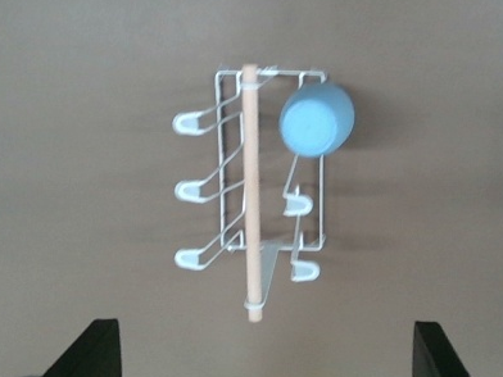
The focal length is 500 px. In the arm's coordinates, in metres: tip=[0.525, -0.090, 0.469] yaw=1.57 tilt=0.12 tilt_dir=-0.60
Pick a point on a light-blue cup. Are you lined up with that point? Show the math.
Light-blue cup: at (317, 113)
Going straight down, the gripper lands at: (314, 143)
Error right in the image ≈ 0.009 m
Error up in the image ≈ 0.052 m
Image right, in the arm's axes = (cos(yaw), sin(yaw)) = (cos(1.57), sin(1.57)) = (0.001, 1.000)
Image up, in the arm's axes = (-sin(yaw), cos(yaw)) = (-1.000, 0.001)
Move = error right × image right + error up × image up = 0.009 × (0.001, 1.000) + 0.052 × (-1.000, 0.001) = (-0.052, 0.009) m
Goal = tip + move = (0.525, -0.090) + (-0.052, 0.009) = (0.473, -0.081) m
Distance to move = √((-0.052)² + 0.009²) = 0.053 m
Lined up (within 0.02 m)? 0.053 ≥ 0.02, so no
